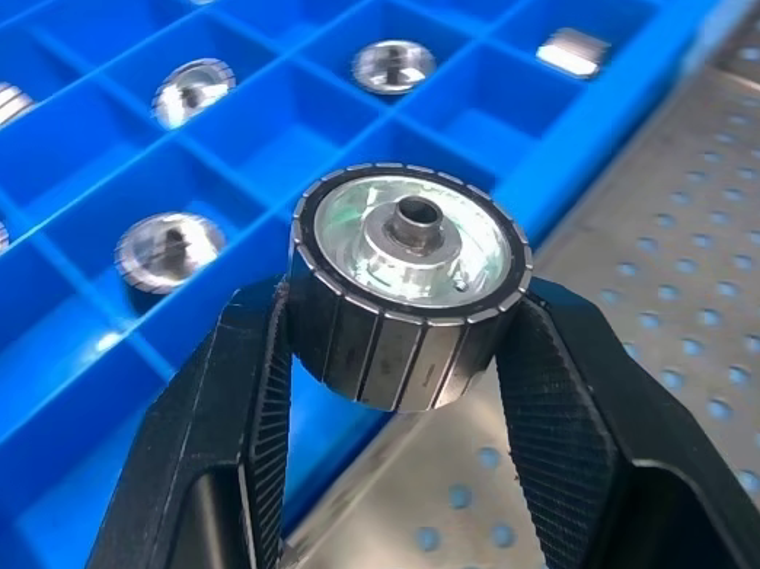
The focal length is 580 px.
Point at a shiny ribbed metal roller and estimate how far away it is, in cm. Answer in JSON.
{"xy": [411, 268], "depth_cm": 8.2}
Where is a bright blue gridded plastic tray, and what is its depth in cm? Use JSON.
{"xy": [9, 390], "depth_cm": 18.6}
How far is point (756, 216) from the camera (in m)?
0.227
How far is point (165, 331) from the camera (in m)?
0.166
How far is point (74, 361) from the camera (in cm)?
19.2
